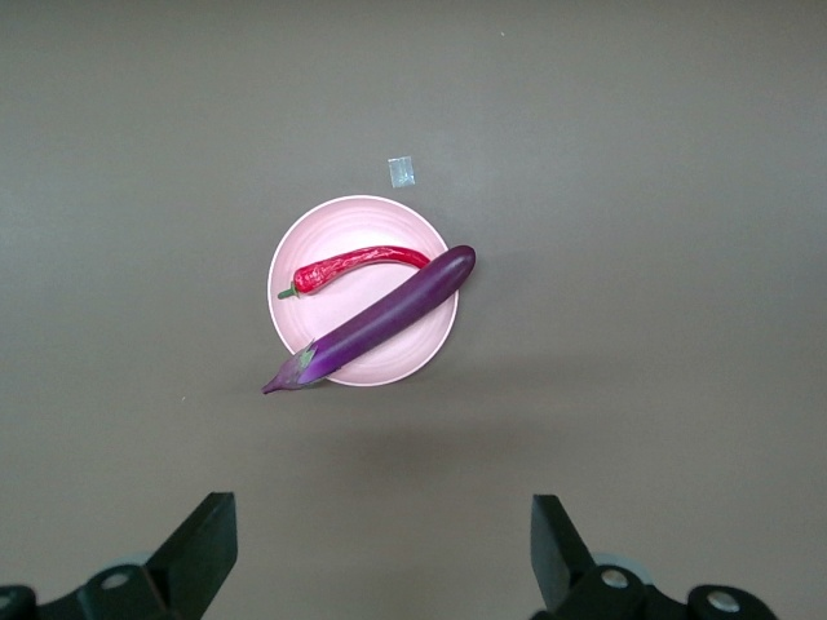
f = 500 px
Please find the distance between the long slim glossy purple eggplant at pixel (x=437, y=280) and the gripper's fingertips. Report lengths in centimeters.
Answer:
Close to 34.2 cm.
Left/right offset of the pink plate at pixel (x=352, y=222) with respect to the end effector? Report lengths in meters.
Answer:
Looks like 0.059 m left.
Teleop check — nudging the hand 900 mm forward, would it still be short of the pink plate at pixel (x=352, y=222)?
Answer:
no
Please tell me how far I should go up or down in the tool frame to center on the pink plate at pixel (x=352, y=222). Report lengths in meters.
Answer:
For the arm to point straight at the pink plate at pixel (x=352, y=222), its up/down shift in the gripper's frame is 0.127 m up.
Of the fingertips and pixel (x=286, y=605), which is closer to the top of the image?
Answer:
The fingertips are closer to the top edge than pixel (x=286, y=605).
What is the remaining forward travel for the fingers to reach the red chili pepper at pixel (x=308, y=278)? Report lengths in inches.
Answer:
14.3 in ahead.
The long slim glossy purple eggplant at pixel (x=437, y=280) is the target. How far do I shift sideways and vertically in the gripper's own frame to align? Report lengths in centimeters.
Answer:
Aligning the claw with the long slim glossy purple eggplant at pixel (x=437, y=280) in the gripper's own frame takes 2.9 cm right and 6.7 cm up.
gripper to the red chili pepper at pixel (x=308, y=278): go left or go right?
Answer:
It's left for the red chili pepper at pixel (x=308, y=278).
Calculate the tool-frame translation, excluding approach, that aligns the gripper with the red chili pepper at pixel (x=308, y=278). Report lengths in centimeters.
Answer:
The sideways and vertical offset from the gripper's axis to the red chili pepper at pixel (x=308, y=278) is 10.4 cm left and 6.9 cm up.
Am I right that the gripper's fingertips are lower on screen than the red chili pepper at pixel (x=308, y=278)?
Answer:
Yes.
